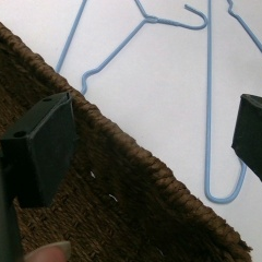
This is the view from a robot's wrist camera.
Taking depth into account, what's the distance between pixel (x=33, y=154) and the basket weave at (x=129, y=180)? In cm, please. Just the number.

7.1

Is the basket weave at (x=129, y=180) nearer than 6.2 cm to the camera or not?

no

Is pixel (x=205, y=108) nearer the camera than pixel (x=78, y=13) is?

yes

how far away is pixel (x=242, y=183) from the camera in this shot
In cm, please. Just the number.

23.4

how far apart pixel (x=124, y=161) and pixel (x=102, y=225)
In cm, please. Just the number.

10.5

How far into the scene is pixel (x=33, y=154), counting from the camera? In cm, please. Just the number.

7.6

